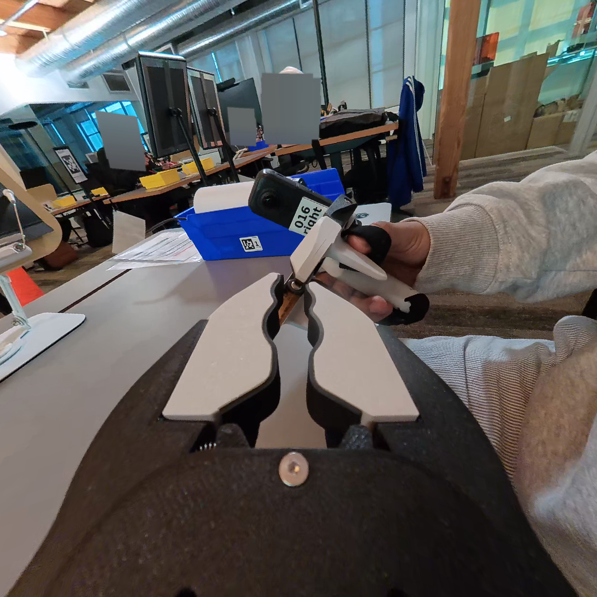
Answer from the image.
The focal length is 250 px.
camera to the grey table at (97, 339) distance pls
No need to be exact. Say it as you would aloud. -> thirty-eight centimetres
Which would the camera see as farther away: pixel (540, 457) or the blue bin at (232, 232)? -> the blue bin at (232, 232)
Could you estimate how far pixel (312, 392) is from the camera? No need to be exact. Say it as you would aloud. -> seven centimetres
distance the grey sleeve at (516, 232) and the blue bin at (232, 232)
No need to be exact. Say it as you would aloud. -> forty-one centimetres
